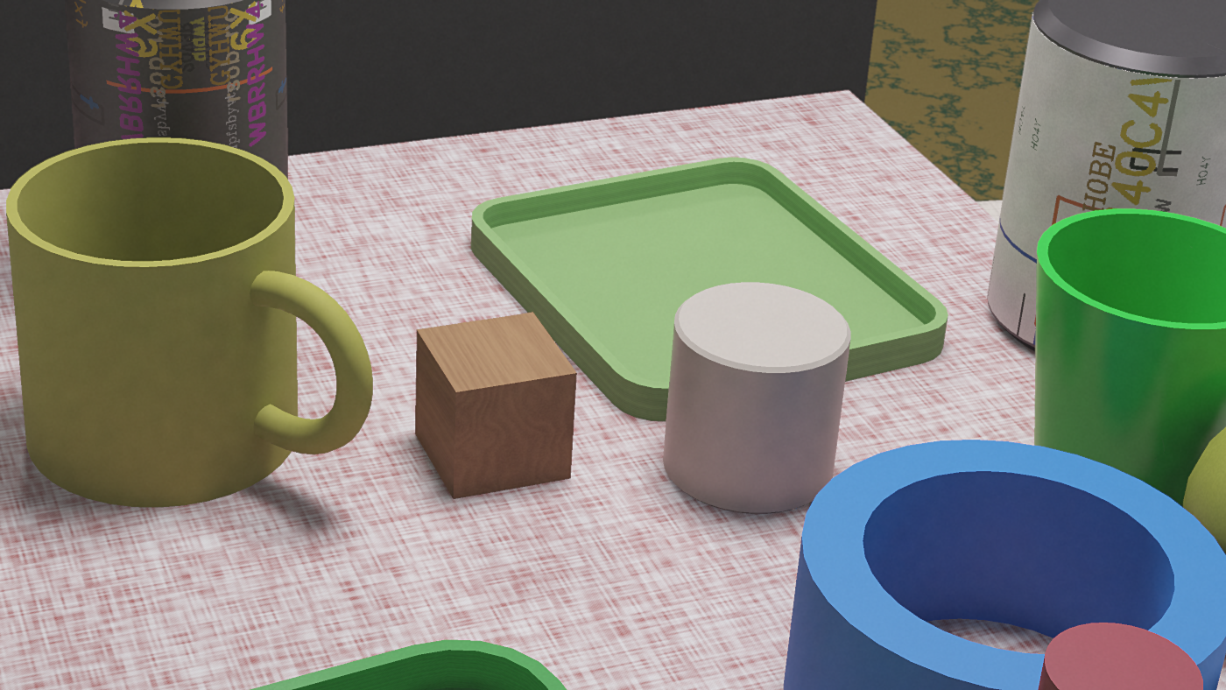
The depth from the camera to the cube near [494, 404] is 63 cm.
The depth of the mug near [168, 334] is 61 cm.
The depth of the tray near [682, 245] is 78 cm.
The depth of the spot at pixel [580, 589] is 61 cm.
